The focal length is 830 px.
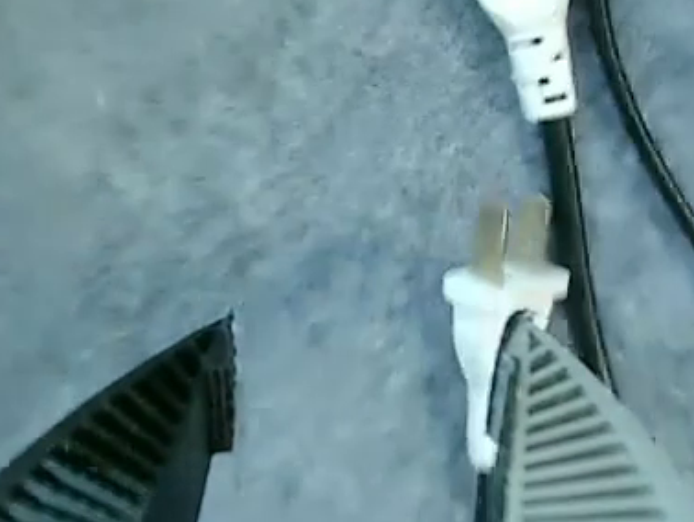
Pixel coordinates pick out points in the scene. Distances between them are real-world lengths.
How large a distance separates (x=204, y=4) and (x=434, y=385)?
10.7 centimetres

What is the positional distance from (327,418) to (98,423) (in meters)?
0.105

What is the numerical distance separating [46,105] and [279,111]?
2.56 inches

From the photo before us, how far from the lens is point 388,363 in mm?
198

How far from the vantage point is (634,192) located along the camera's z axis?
7.07 inches

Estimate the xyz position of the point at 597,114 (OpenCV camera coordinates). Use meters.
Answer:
(0.052, -0.031, 0.180)

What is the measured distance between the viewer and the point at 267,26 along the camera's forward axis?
19.6 centimetres

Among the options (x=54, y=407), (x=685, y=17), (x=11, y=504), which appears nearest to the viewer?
(x=11, y=504)

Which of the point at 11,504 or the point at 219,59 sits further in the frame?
the point at 219,59

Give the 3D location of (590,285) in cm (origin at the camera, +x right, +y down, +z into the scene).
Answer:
(5.1, 0.5, 18.2)

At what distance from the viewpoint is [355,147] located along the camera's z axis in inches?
7.65

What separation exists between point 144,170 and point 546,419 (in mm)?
136

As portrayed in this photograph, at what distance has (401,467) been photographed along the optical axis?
0.201 metres

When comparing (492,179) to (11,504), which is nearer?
(11,504)

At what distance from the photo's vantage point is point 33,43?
0.210 m

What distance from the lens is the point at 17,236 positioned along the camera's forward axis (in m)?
0.221

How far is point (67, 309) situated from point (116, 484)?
0.442ft

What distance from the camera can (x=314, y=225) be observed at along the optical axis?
0.199 meters

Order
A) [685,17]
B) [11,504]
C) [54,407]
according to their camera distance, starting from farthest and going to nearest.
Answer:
[54,407] > [685,17] > [11,504]

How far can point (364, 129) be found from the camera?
193mm

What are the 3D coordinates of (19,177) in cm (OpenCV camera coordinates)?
(-8.9, -2.3, 21.8)

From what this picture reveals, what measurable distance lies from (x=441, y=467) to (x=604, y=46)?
0.328 ft

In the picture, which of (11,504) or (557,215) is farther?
(557,215)
